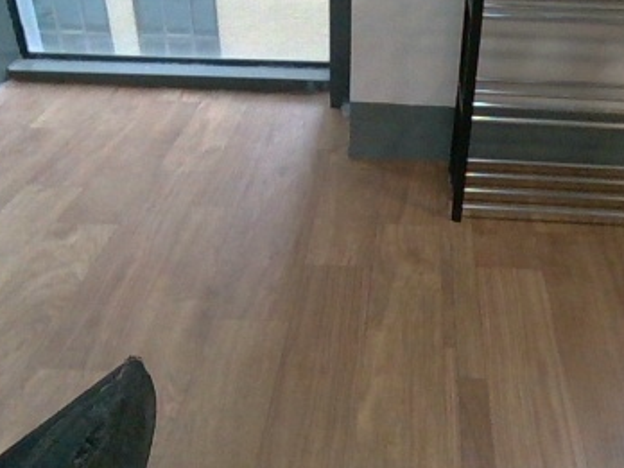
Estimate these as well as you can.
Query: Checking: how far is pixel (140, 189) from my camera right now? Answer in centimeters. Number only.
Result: 122.7
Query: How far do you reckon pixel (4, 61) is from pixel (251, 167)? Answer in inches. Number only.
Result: 31.2
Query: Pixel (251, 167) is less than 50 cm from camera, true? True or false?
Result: false
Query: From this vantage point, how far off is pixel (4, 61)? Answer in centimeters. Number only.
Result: 170.9
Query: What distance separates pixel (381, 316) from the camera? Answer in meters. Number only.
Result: 0.904
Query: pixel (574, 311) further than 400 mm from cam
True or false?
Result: true
